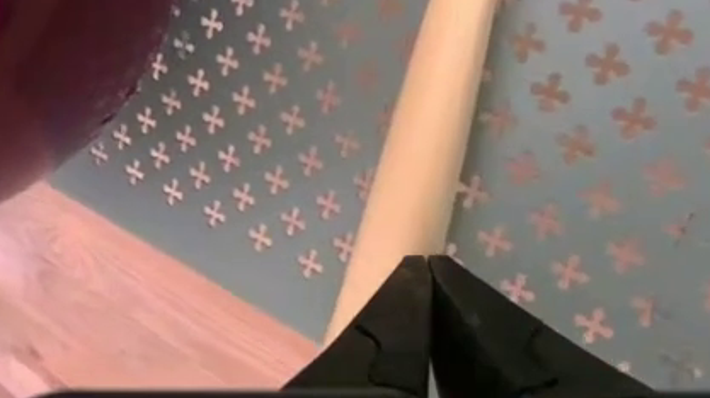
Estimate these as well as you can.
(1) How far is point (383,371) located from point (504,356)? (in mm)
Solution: roughly 15 millimeters
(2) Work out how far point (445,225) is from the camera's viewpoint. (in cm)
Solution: It's roughly 12 centimeters from the lens.
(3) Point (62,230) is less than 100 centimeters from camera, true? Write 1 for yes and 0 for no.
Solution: 1
